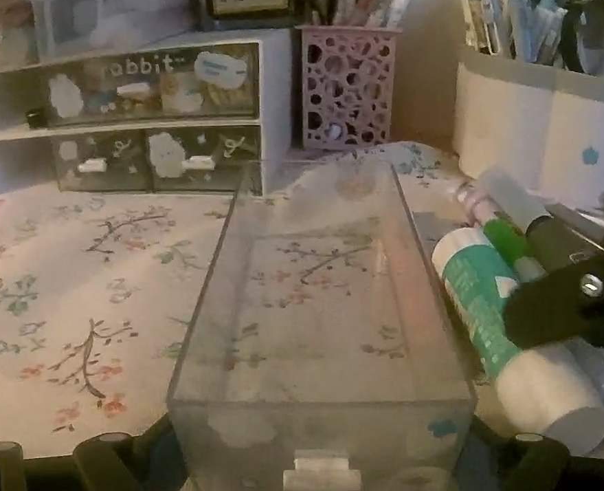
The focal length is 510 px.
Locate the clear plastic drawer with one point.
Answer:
[318,312]

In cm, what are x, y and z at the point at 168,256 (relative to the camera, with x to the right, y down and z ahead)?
(-6.5, 0.4, 24.2)

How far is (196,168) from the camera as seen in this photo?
0.304m

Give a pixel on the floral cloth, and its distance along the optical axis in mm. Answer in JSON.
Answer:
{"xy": [15, 326], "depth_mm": 197}

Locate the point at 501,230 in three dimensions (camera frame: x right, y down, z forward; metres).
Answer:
(0.093, -0.008, 0.228)

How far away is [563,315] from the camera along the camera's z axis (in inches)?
4.60

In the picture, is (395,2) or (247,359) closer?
(247,359)

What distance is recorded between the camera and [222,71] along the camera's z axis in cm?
27.4

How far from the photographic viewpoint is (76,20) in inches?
10.01

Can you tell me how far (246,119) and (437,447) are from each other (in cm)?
22.1

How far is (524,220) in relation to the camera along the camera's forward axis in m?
0.228

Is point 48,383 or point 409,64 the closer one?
point 48,383

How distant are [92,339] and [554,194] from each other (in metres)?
0.278

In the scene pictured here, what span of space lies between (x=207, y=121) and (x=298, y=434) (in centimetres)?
22.0

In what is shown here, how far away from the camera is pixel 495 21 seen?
0.276 m

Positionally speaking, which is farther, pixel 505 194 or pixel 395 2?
pixel 395 2

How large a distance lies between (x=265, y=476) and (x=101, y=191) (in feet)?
0.833

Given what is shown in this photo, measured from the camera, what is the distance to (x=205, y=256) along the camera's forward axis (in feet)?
0.795

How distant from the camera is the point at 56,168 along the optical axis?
1.031ft
